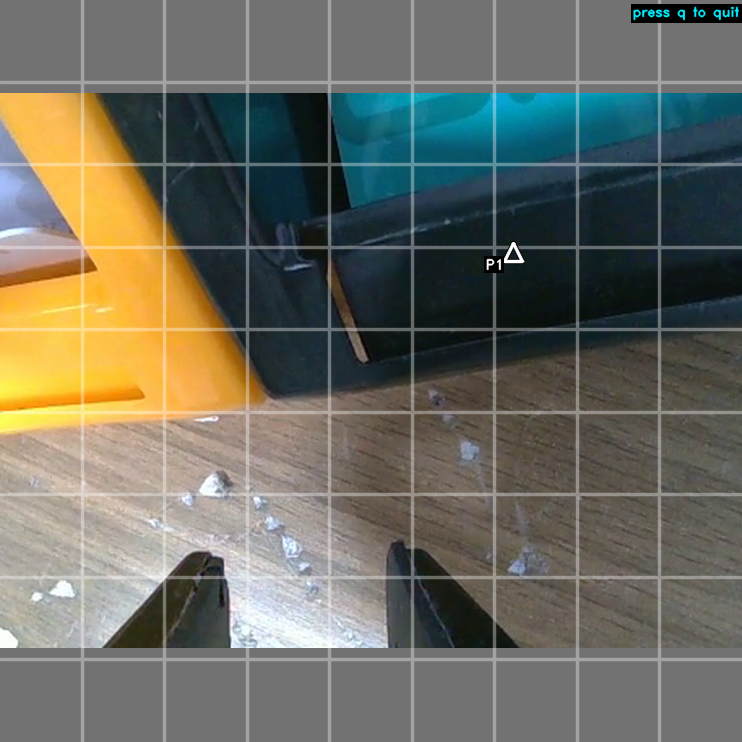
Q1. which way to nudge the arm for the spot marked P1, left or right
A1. Right.

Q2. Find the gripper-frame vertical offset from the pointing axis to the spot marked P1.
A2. Up: 52 mm.

